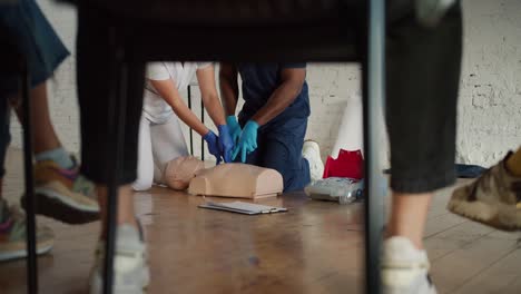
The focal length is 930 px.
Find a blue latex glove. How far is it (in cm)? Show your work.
Location: (247, 140)
Endpoints: (241, 160), (254, 121)
Apparent span = sqrt((254 - 241)^2 + (160 - 121)^2) = 41 px
Physical span: about 16.2 cm
Distance from the camera = focal length * physical span / apparent span = 930 * 16.2 / 41 = 367.5 cm
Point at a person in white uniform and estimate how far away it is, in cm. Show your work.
Location: (168, 114)
Endpoints: (148, 188), (195, 62)
Apparent span = sqrt((195 - 148)^2 + (188 - 62)^2) = 134 px
Physical span: about 55.6 cm
Distance from the camera = focal length * physical span / apparent span = 930 * 55.6 / 134 = 385.9 cm
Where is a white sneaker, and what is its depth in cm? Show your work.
Location: (313, 159)
Endpoints: (308, 140), (318, 178)
Apparent span = sqrt((318 - 308)^2 + (178 - 140)^2) = 39 px
Physical span: about 18.4 cm
Distance from the camera = focal length * physical span / apparent span = 930 * 18.4 / 39 = 438.8 cm
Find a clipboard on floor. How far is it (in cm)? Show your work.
Location: (243, 207)
Endpoints: (199, 205), (286, 211)
Apparent span = sqrt((286 - 199)^2 + (211 - 205)^2) = 87 px
Physical span: about 27.5 cm
Distance from the camera = focal length * physical span / apparent span = 930 * 27.5 / 87 = 294.0 cm
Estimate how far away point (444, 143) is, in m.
1.882
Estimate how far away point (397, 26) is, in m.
1.829
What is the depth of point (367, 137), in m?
1.726
